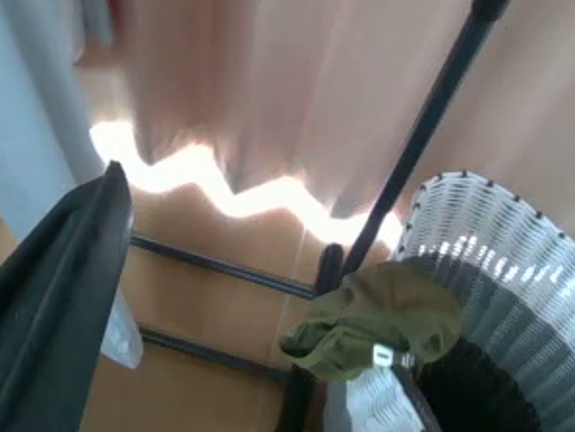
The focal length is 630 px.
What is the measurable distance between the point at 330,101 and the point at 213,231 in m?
0.328

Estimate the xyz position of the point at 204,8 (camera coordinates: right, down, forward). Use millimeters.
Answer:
(-105, -266, 814)

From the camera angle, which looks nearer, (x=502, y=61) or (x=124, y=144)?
(x=502, y=61)

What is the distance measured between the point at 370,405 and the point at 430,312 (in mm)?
126

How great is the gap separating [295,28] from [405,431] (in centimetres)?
48.8

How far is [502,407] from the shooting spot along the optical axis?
0.917 m

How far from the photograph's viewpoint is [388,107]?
0.870m

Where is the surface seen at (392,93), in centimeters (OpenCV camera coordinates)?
(14.3, -16.5, 84.7)

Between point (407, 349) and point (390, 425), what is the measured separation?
0.103 metres

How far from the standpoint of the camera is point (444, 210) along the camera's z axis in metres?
0.759

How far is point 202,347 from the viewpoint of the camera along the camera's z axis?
98.3cm

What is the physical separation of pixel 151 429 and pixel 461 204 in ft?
1.789

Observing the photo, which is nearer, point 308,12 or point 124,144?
point 308,12

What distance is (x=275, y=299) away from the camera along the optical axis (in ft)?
3.420

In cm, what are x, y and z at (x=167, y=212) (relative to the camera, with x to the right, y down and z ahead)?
(-20.2, -0.6, 108.1)

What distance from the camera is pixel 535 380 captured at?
2.783 ft

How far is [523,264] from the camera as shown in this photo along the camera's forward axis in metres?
0.773

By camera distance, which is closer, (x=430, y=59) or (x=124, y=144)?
(x=430, y=59)

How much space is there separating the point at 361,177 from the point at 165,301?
0.372 metres

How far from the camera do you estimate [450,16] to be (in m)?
0.726

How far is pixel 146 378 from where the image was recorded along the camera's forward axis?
951 mm
